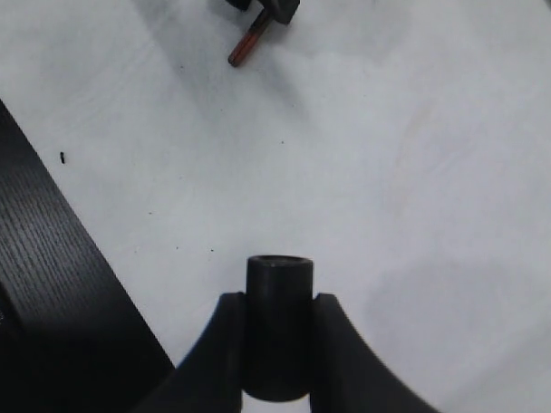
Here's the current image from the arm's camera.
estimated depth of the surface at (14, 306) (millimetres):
295
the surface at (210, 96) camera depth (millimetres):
323
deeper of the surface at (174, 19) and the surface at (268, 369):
surface at (174, 19)
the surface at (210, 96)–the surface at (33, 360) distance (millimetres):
211
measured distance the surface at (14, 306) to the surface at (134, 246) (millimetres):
84
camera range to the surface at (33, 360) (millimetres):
292
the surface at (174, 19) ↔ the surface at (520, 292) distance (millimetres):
318
